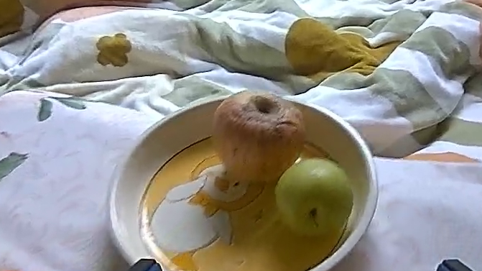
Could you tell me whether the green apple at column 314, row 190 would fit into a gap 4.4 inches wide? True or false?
True

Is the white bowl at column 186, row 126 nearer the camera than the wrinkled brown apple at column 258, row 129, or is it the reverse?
The wrinkled brown apple is closest.

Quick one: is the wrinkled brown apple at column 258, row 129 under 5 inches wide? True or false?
True

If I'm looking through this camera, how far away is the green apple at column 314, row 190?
About 13.8 inches.

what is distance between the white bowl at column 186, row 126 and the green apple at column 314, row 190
It comes to 5.7 inches.

